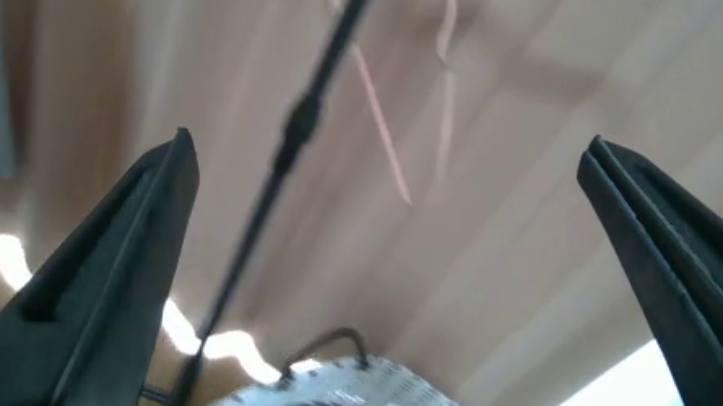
Along the camera's viewing axis, the spot at (514, 20) is 26 inches out.
The spot at (332, 234) is at a depth of 38 inches.
The spot at (257, 323) has a depth from the camera of 47 inches.
Depth-wise, of the spot at (618, 98) and the spot at (530, 189), the nearer is the spot at (618, 98).
From where the picture was taken, the spot at (238, 197) is about 36 inches away.
The picture puts the spot at (108, 57) at a depth of 29 inches.
Between the spot at (530, 189) and the spot at (257, 323), the distance is 27 inches.
